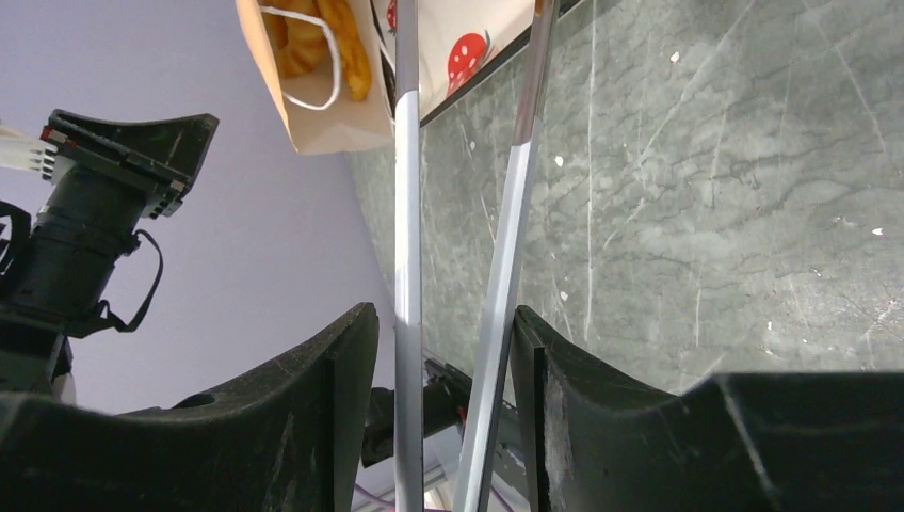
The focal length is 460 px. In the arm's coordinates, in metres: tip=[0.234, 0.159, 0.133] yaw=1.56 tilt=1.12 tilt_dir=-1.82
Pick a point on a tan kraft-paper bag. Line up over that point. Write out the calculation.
Tan kraft-paper bag: pixel (350, 127)
Where the gripper would land: (716, 217)
Offset right in the image ≈ -0.393 m
Offset up in the image ≈ -0.093 m (measured in the arm's xy plane; from this camera angle, the point appears above the landing spot)
Image right, in the arm's axes = (cos(yaw), sin(yaw)) = (cos(1.56), sin(1.56)) = (0.011, 1.000)
Image up, in the arm's axes = (-sin(yaw), cos(yaw)) = (-1.000, 0.011)
Move = offset right × image right + offset up × image up = -0.393 × (0.011, 1.000) + (-0.093) × (-1.000, 0.011) = (0.089, -0.394) m
Target = tip + move = (0.234, 0.159) + (0.089, -0.394) = (0.323, -0.235) m
Length of the move = √(0.089² + (-0.394)²) = 0.404 m
Lined up already (within 0.02 m)? 0.404 ≥ 0.02, so no
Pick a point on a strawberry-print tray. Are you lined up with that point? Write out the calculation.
Strawberry-print tray: pixel (479, 29)
Where the gripper would land: (716, 217)
Offset right in the image ≈ -0.196 m
Offset up in the image ≈ 0.038 m
Image right, in the arm's axes = (cos(yaw), sin(yaw)) = (cos(1.56), sin(1.56)) = (0.011, 1.000)
Image up, in the arm's axes = (-sin(yaw), cos(yaw)) = (-1.000, 0.011)
Move = offset right × image right + offset up × image up = -0.196 × (0.011, 1.000) + 0.038 × (-1.000, 0.011) = (-0.040, -0.196) m
Target = tip + move = (0.234, 0.159) + (-0.040, -0.196) = (0.194, -0.037) m
Length of the move = √((-0.040)² + (-0.196)²) = 0.200 m
Lined up (within 0.02 m)? 0.200 ≥ 0.02, so no
